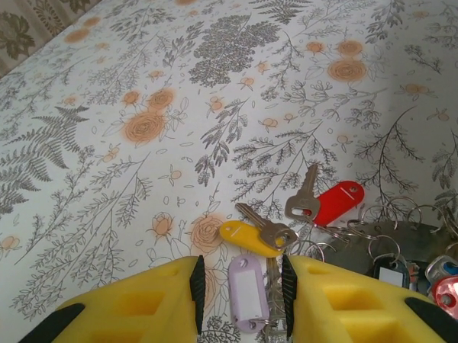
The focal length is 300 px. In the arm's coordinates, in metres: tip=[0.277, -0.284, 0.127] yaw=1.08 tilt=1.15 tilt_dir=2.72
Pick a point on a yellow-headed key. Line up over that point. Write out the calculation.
Yellow-headed key: at (249, 238)
Spot straight below the gripper: (273, 333)
Gap right in the picture ~ -0.011 m
Gap up in the picture ~ 0.057 m
Picture right, in the arm's axes = (cos(yaw), sin(yaw)) = (cos(1.08), sin(1.08)) = (0.471, 0.882)
Picture up, in the arm's axes = (-sin(yaw), cos(yaw)) = (-0.882, 0.471)
Move = gap right * picture right + gap up * picture up = -0.011 * (0.471, 0.882) + 0.057 * (-0.882, 0.471) = (-0.055, 0.017) m
Target = tip + move = (0.277, -0.284) + (-0.055, 0.017) = (0.222, -0.267) m
Distance to move = sqrt((-0.055)**2 + 0.017**2) = 0.058 m
Lined up to begin with (within 0.02 m)? 0.058 >= 0.02, so no
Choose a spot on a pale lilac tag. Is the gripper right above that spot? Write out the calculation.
Pale lilac tag: at (247, 290)
Spot straight below the gripper: (273, 333)
Gap right in the picture ~ -0.015 m
Gap up in the picture ~ 0.025 m
Picture right, in the arm's axes = (cos(yaw), sin(yaw)) = (cos(1.08), sin(1.08)) = (0.471, 0.882)
Picture up, in the arm's axes = (-sin(yaw), cos(yaw)) = (-0.882, 0.471)
Move = gap right * picture right + gap up * picture up = -0.015 * (0.471, 0.882) + 0.025 * (-0.882, 0.471) = (-0.029, -0.001) m
Target = tip + move = (0.277, -0.284) + (-0.029, -0.001) = (0.248, -0.285) m
Distance to move = sqrt((-0.029)**2 + (-0.001)**2) = 0.029 m
Lined up (within 0.02 m)? 0.029 >= 0.02, so no
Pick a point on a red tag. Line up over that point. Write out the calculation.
Red tag: at (338, 200)
Spot straight below the gripper: (273, 333)
Gap right in the picture ~ 0.055 m
Gap up in the picture ~ 0.083 m
Picture right, in the arm's axes = (cos(yaw), sin(yaw)) = (cos(1.08), sin(1.08)) = (0.471, 0.882)
Picture up, in the arm's axes = (-sin(yaw), cos(yaw)) = (-0.882, 0.471)
Move = gap right * picture right + gap up * picture up = 0.055 * (0.471, 0.882) + 0.083 * (-0.882, 0.471) = (-0.047, 0.088) m
Target = tip + move = (0.277, -0.284) + (-0.047, 0.088) = (0.230, -0.196) m
Distance to move = sqrt((-0.047)**2 + 0.088**2) = 0.100 m
Lined up to begin with (within 0.02 m)? 0.100 >= 0.02, so no
